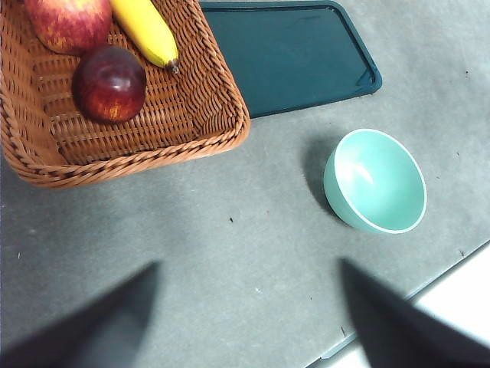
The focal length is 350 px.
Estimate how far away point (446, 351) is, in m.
0.069
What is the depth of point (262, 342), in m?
0.320
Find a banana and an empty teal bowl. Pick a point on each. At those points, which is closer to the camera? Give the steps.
Banana: at (147, 32), depth ~ 33.5 cm
Empty teal bowl: at (375, 180), depth ~ 43.8 cm
Compare the depths: 33.5 < 43.8
Closer: banana
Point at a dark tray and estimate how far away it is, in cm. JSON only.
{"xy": [291, 62], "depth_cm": 46.4}
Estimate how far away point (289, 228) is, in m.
0.375
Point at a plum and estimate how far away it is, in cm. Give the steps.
Location: (109, 85)
Edge pixels: (105, 124), (112, 45)
Span in pixels = sqrt((112 - 105)**2 + (124 - 45)**2) = 79 px
True span ~ 6.6 cm
Distance = focal length * true span / span in pixels = 350 * 6.6 / 79 = 29.2 cm
